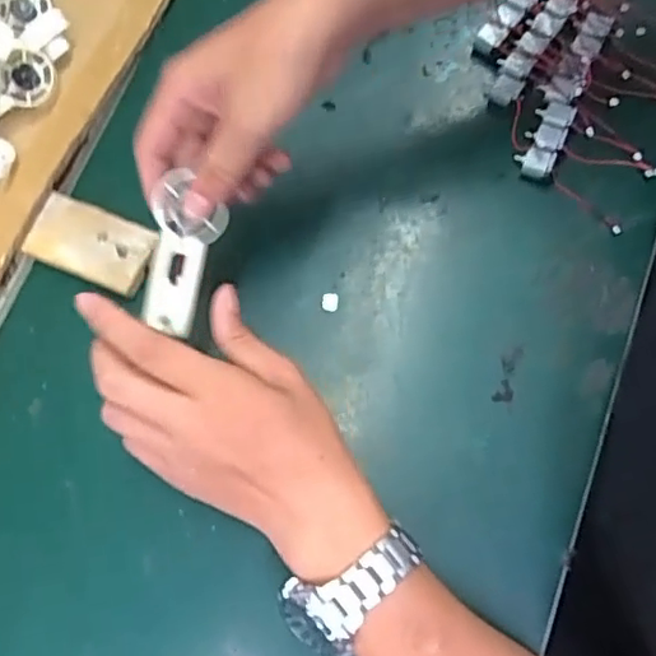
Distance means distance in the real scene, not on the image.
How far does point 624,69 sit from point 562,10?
63 mm

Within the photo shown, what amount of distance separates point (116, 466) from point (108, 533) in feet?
0.141

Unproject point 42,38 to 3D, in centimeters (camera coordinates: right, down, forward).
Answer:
(-20.3, -20.5, 50.9)

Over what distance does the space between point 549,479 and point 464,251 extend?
15.9 centimetres

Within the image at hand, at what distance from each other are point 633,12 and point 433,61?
14.5 centimetres

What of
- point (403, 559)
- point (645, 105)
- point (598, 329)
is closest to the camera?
point (403, 559)

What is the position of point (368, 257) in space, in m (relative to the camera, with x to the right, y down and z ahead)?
(0.028, -0.048, 0.497)

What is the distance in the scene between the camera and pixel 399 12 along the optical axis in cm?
39.5

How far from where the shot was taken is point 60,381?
19.02 inches

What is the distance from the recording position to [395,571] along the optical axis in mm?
369

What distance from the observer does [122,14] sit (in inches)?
21.70

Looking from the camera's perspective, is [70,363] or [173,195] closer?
[173,195]

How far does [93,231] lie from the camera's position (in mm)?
498

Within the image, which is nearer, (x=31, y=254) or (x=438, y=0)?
(x=438, y=0)

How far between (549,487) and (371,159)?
0.271 metres

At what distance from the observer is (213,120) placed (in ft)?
1.339

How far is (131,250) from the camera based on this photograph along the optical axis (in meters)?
0.488

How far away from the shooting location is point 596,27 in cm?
52.6

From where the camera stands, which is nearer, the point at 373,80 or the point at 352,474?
the point at 352,474

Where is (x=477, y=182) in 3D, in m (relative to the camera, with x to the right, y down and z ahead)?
(0.105, -0.102, 0.511)

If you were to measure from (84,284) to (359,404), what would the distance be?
0.206 m

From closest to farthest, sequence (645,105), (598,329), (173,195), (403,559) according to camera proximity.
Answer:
1. (403,559)
2. (173,195)
3. (598,329)
4. (645,105)

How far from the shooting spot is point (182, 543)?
47.6 cm
